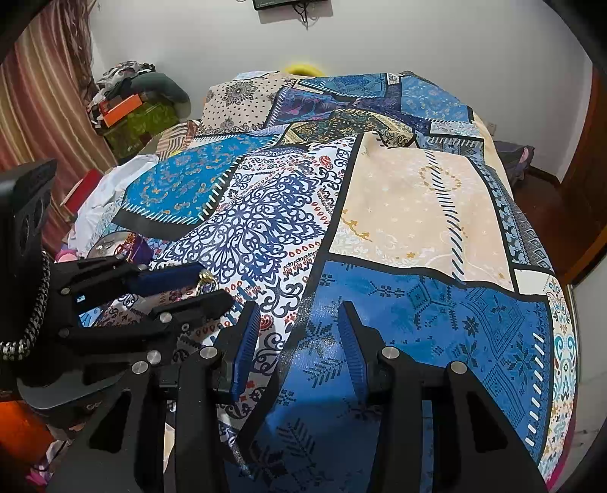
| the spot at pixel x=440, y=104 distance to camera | 43.3cm |
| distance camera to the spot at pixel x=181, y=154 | 36.5cm |
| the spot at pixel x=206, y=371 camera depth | 6.7cm |
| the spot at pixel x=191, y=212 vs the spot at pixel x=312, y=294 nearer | the spot at pixel x=312, y=294 |
